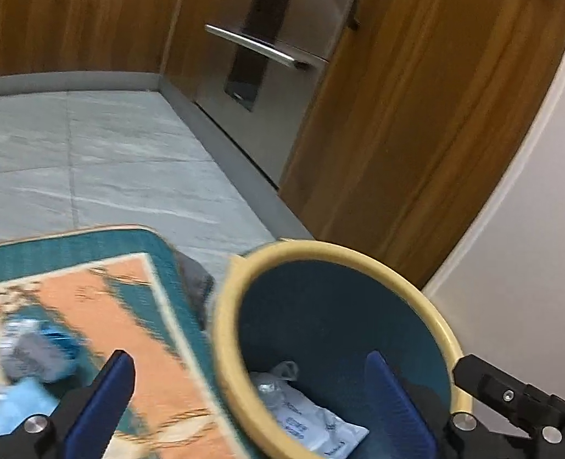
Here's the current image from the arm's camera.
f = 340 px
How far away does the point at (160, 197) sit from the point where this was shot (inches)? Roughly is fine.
Close to 31 inches.
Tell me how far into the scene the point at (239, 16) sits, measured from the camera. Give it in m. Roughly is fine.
Looks like 0.85 meters.
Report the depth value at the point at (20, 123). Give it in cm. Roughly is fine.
It's 88 centimeters away.
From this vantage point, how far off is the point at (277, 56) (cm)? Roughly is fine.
I'd say 66 centimeters.
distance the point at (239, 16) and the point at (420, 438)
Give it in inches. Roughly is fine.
Roughly 41 inches.
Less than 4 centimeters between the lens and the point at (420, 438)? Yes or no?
No.
